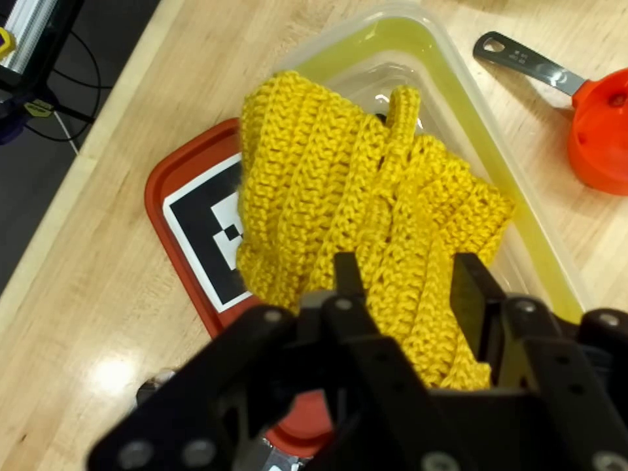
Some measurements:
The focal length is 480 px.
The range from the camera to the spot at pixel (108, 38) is 46.6 inches.
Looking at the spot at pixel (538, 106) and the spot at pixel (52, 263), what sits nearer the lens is the spot at pixel (538, 106).
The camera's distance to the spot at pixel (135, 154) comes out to 14.4 inches.
